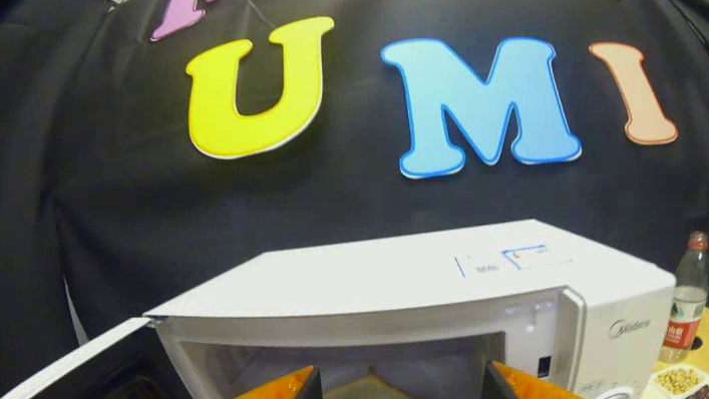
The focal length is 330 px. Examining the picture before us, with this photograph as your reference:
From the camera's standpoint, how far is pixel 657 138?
453 millimetres

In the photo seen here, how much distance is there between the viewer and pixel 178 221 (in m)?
0.572

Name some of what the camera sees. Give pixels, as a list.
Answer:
- boxy microwave oven (413, 301)

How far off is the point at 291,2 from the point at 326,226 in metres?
0.561

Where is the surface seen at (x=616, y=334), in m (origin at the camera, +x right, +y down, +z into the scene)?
(0.163, 0.092, 0.135)

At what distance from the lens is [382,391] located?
0.928 feet

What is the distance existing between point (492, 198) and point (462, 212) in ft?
0.194

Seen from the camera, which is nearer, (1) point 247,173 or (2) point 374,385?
(2) point 374,385

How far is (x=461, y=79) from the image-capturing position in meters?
0.528

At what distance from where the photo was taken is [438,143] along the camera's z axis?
52.5cm

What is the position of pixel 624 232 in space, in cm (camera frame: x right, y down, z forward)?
(51.7, 5.4, 45.9)

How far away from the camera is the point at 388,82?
54.3 cm

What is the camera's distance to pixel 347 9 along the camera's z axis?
566mm

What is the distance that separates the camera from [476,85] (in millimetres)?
524

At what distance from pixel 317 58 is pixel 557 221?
554 millimetres

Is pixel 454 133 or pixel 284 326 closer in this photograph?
pixel 284 326

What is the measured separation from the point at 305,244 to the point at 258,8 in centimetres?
60.2

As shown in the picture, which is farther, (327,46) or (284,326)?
(327,46)
